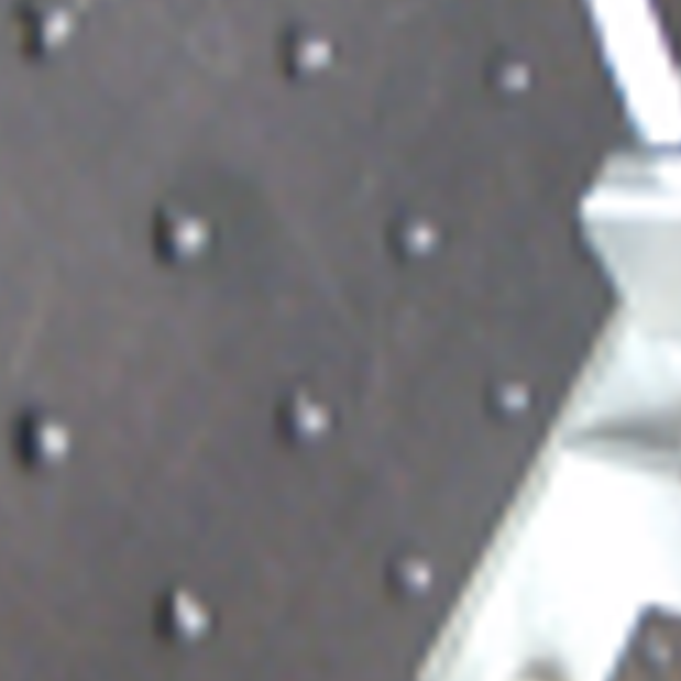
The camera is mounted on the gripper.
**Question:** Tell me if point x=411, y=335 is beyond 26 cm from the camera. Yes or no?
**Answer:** No

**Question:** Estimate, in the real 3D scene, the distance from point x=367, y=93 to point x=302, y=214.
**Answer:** Straight line: 1.6 cm.

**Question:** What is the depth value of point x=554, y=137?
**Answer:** Depth: 16.9 cm.

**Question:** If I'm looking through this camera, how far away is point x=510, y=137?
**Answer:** About 16.4 cm from the camera.

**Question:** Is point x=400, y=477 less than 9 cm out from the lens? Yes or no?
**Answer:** No

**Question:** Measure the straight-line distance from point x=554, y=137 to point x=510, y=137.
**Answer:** Approximately 0.9 cm.

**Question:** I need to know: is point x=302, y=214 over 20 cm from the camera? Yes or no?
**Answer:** No

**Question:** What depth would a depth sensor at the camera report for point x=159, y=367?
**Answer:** The camera is 13.5 cm from point x=159, y=367.

